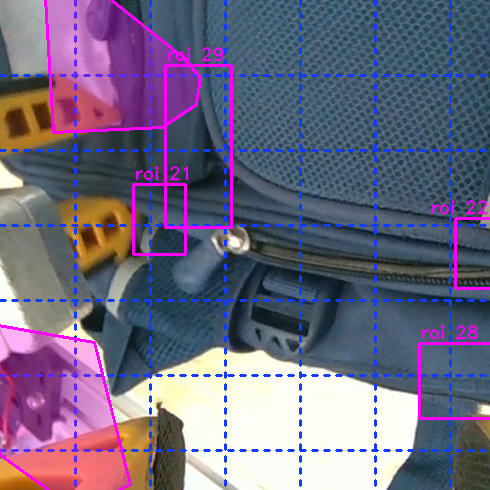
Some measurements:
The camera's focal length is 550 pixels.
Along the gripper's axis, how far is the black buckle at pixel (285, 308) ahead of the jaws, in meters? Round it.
0.11
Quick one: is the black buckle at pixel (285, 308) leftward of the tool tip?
Yep.
